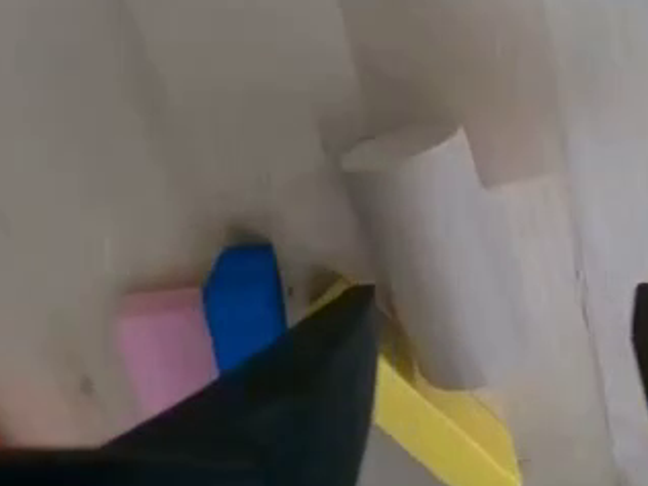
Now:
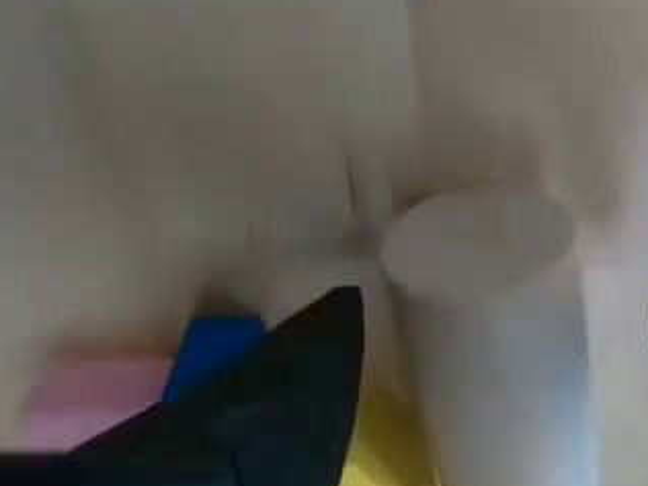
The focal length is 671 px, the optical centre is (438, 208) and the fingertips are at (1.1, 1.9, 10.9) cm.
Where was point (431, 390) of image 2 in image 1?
[387, 253]
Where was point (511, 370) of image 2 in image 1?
[441, 237]
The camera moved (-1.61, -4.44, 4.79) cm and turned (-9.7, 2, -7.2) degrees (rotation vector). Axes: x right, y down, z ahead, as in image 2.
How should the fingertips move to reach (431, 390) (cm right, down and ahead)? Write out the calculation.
Same point in image 1: (387, 253)
Lens distortion: small
With the camera's turn undone = (387, 253) rotated by (9.7, -2, 7.2) degrees = (365, 131)
Shift in y = 131 - 390 = -259 px
Pixels from centre = 131 - 208 = -77 px
Depth = (focal length · move down - pixels from centre · move ahead) / shift = (671 · (-4.44) - (-77) · 4.79) / (-259) = (-2979.24 - (-368.83)) / (-259) = -2610.41 / (-259) = 10.1 cm
Right of the camera = (x - centre x) · depth / focal length = (431 - 438) · 10.1 / 671 = -0.1 cm
Down from the camera = (y - centre y) · depth / focal length = (390 - 208) · 10.1 / 671 = 2.7 cm
Offset = (right, down, depth) - fingertips = (-0.1, 2.7, 10.1) - (1.1, 1.9, 10.9) = (-1.2, 0.8, -0.8) cm
Would closing now pinch that exact spot? yes
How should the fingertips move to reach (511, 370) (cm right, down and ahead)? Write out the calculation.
Same point in image 1: (441, 237)
Lens distortion: small
With the camera's turn undone = (441, 237) rotated by (9.7, -2, 7.2) degrees = (421, 122)
Shift in y = 122 - 370 = -248 px
Pixels from centre = 122 - 208 = -86 px
Depth = (focal length · move down - pixels from centre · move ahead) / shift = (671 · (-4.44) - (-86) · 4.79) / (-248) = (-2979.24 - (-411.94)) / (-248) = -2567.3 / (-248) = 10.4 cm
Right of the camera = (x - centre x) · depth / focal length = (511 - 438) · 10.4 / 671 = 1.1 cm
Down from the camera = (y - centre y) · depth / focal length = (370 - 208) · 10.4 / 671 = 2.5 cm
Offset = (right, down, depth) - fingertips = (1.1, 2.5, 10.4) - (1.1, 1.9, 10.9) = (0.0, 0.6, -0.5) cm
Would closing now pinch that exact spot? yes
